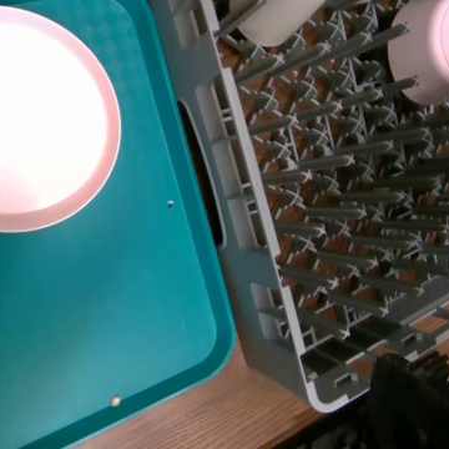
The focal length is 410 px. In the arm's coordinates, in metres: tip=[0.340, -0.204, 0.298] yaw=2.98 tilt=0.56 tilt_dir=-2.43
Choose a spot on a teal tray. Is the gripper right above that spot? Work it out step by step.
Teal tray: at (84, 301)
Spot straight below the gripper: (55, 248)
Error right in the image ≈ 0.027 m
Error up in the image ≈ -0.051 m
Image right, in the arm's axes = (cos(yaw), sin(yaw)) = (cos(2.98), sin(2.98)) = (-0.987, 0.161)
Image up, in the arm's axes = (-sin(yaw), cos(yaw)) = (-0.161, -0.987)
Move = error right × image right + error up × image up = 0.027 × (-0.987, 0.161) + (-0.051) × (-0.161, -0.987) = (-0.018, 0.055) m
Target = tip + move = (0.340, -0.204) + (-0.018, 0.055) = (0.322, -0.149) m
Distance to move = √((-0.018)² + 0.055²) = 0.058 m
Lined up (within 0.02 m)? 0.058 ≥ 0.02, so no
